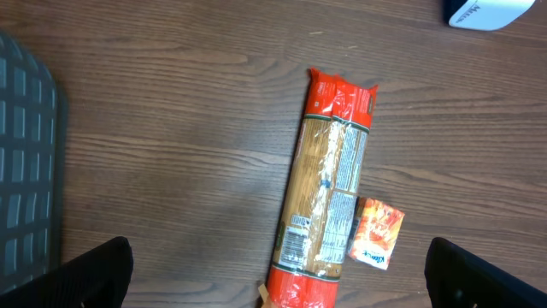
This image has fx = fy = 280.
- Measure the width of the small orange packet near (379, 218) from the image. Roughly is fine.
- Approx. 6 centimetres
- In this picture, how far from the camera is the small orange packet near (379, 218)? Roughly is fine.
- Approx. 33 centimetres
